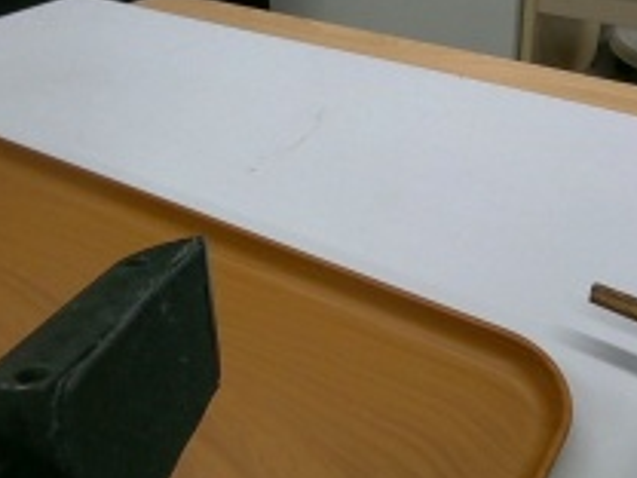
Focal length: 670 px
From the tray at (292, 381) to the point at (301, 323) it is 0.029 m.
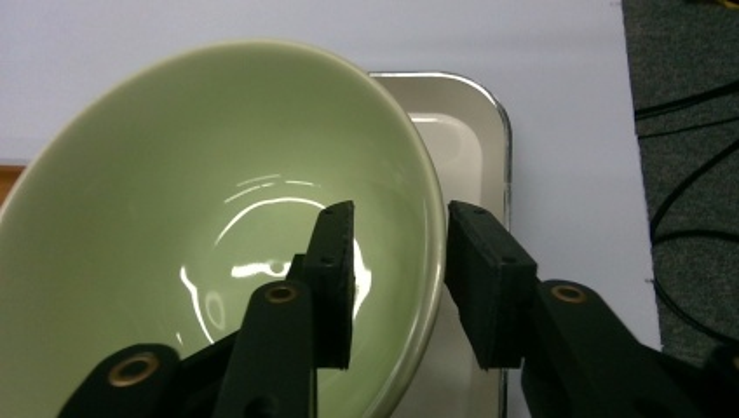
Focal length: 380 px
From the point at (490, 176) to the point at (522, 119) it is 0.035 m.
